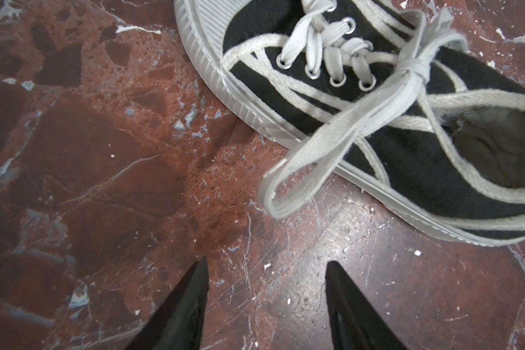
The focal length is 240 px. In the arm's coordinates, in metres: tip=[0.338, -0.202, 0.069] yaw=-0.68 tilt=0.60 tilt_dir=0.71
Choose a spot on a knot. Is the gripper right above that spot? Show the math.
Knot: pixel (416, 68)
Spot straight below the gripper: (253, 237)
Error right in the image ≈ 0.065 m
Error up in the image ≈ 0.081 m
Image right, in the arm's axes = (cos(yaw), sin(yaw)) = (cos(-0.68), sin(-0.68)) = (0.778, -0.629)
Image up, in the arm's axes = (-sin(yaw), cos(yaw)) = (0.629, 0.778)
Move = error right × image right + error up × image up = 0.065 × (0.778, -0.629) + 0.081 × (0.629, 0.778) = (0.102, 0.022) m
Goal = tip + move = (0.338, -0.202) + (0.102, 0.022) = (0.440, -0.180) m
Distance to move = √(0.102² + 0.022²) = 0.104 m
Lined up (within 0.02 m)? 0.104 ≥ 0.02, so no
